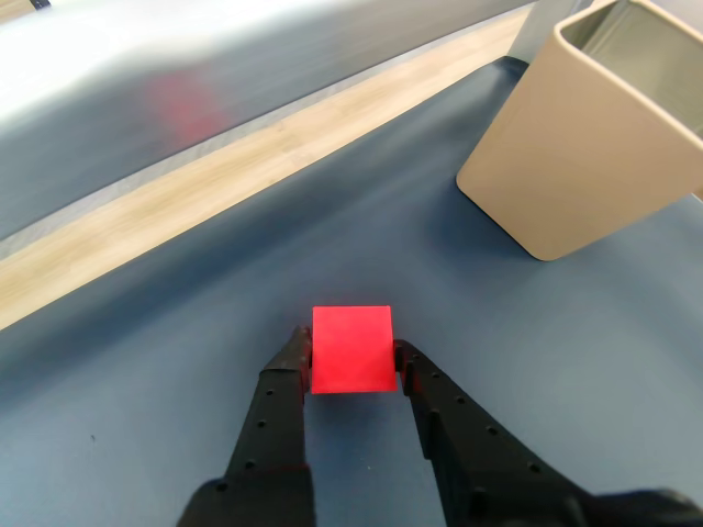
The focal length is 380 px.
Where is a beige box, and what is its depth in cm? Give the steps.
Location: (591, 147)
Edge pixels: (520, 81), (688, 192)
Span in the image = sqrt((688 - 520)^2 + (192 - 81)^2) = 201 px
Physical span ≈ 8.1 cm
Distance from the camera = focal length * physical span / span in the image = 380 * 8.1 / 201 = 15.3 cm
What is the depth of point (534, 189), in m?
0.200
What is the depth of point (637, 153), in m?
0.151
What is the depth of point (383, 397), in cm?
18.8
